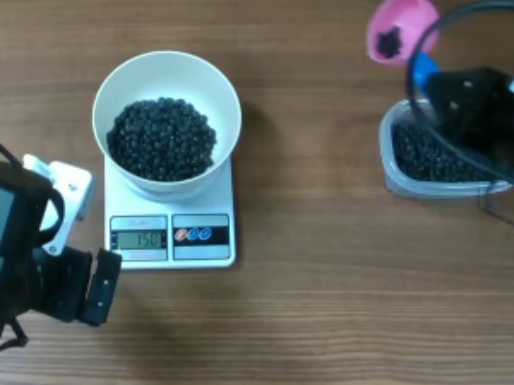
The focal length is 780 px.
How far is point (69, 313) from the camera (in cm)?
67.3
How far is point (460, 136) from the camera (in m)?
0.66
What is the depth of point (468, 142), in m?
0.67
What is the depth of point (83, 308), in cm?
69.1
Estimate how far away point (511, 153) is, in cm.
64.7
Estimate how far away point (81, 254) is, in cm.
66.0
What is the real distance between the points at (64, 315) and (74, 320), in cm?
1.0
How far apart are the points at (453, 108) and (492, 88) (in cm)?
9.0
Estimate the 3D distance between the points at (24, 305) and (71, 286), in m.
0.06
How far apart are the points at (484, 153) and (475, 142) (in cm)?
1.8
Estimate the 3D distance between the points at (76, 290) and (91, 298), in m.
0.02
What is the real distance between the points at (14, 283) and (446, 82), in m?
0.44
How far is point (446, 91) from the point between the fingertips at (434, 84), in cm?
1.5
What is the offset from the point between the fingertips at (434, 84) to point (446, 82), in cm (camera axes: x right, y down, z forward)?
0.2, 0.3, -2.5
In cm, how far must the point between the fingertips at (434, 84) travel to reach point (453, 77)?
3.2
